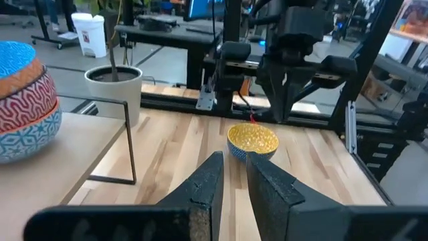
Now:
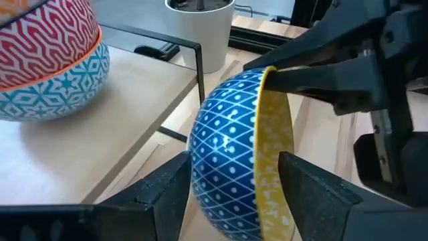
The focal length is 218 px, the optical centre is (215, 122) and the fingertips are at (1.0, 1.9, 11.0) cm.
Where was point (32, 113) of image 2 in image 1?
[9, 152]
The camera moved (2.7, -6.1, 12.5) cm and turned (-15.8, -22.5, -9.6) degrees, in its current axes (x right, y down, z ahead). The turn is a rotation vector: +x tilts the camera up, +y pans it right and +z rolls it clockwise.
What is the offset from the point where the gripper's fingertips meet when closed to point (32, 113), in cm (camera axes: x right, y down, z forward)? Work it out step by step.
In image 1: (9, 152)
Lens distortion: small
Without the rotation = (9, 152) rotated by (15.8, 22.5, 9.6) degrees = (133, 70)
Disparity in x = 133 - 32 = 101 px
Pixels from centre = 133 - 215 = -82 px
Depth = (focal length · move right - pixels from centre · move ahead) / disparity = (218 · 2.7 - (-82) · 12.5) / 101 = (588.6 - (-1025)) / 101 = 1613.6 / 101 = 16.0 cm
Right of the camera ≈ -13.7 cm
Down from the camera ≈ -0.7 cm
Offset = (right, down, depth) - fingertips = (-13.7, -0.7, 16.0) - (1.0, 1.9, 11.0) = (-14.7, -2.6, 5.0) cm
Is that point where the fingertips would close? no
